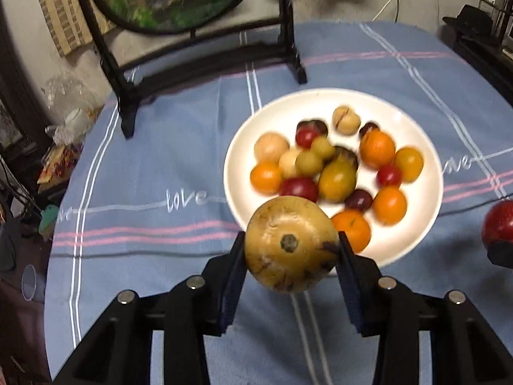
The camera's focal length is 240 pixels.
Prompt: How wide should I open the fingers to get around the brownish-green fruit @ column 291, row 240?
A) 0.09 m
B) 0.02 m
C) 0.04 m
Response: C) 0.04 m

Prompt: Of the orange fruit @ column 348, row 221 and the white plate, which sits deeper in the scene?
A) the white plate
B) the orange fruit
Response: A) the white plate

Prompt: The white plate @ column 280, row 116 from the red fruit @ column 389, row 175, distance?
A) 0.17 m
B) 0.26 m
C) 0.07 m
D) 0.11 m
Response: A) 0.17 m

